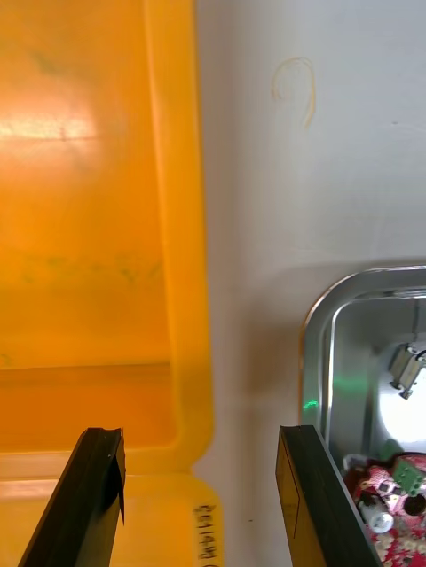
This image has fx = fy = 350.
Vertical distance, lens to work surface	7.7 inches.
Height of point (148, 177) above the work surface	0.0 inches.
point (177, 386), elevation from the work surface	2.6 inches.
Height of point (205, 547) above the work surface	2.7 inches.
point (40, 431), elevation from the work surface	2.2 inches.
